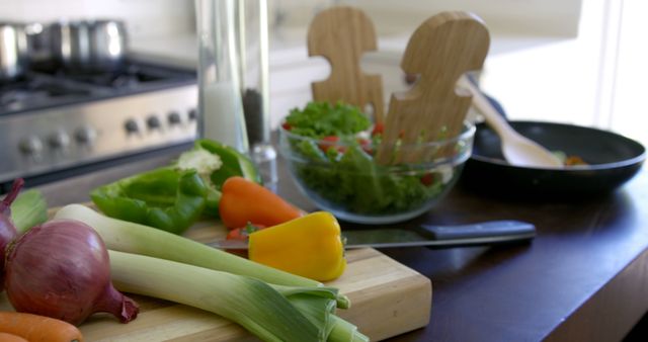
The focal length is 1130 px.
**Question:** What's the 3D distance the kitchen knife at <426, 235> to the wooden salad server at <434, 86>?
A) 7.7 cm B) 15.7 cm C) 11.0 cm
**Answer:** B)

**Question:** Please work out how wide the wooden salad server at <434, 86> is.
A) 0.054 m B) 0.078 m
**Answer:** B)

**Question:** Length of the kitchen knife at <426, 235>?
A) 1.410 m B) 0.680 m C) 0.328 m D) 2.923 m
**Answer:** C)

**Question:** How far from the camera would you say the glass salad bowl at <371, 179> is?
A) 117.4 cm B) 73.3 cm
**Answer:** A)

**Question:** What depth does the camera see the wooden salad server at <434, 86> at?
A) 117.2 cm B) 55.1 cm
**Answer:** A)

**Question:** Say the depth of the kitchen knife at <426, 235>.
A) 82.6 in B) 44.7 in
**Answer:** B)

